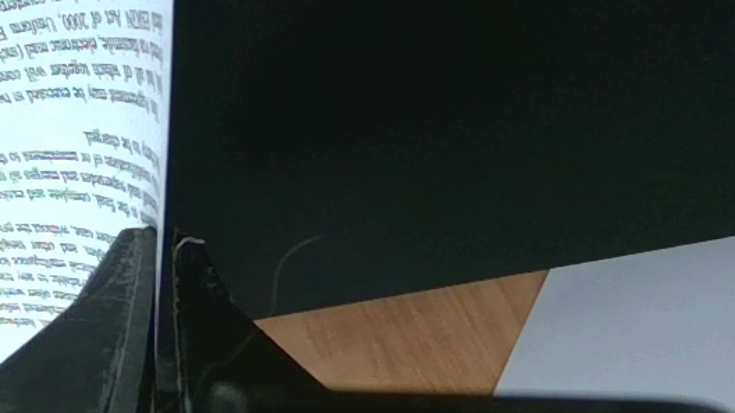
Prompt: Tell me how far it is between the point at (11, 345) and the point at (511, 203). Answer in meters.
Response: That's roughly 0.130 m.

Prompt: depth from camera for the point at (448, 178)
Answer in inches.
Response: About 5.8 in from the camera.

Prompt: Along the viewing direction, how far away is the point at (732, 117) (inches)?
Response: Maybe 5.2 in.

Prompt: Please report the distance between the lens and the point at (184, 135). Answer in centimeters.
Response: The point at (184, 135) sits about 15.4 cm away.

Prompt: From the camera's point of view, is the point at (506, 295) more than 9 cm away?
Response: yes

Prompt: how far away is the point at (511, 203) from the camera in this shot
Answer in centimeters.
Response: The camera is 14.9 cm from the point at (511, 203).

